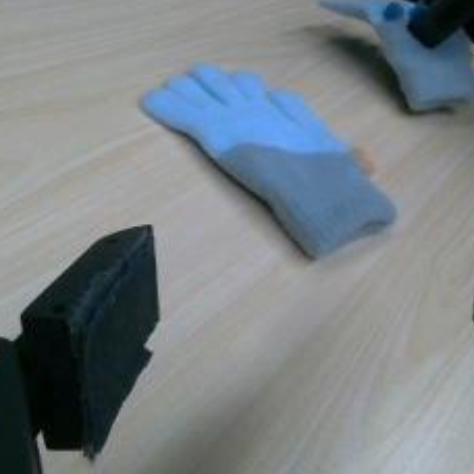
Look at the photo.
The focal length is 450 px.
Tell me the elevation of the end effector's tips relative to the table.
2.4 inches
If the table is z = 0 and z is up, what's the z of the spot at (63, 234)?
0.0 inches
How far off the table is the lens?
5.7 inches
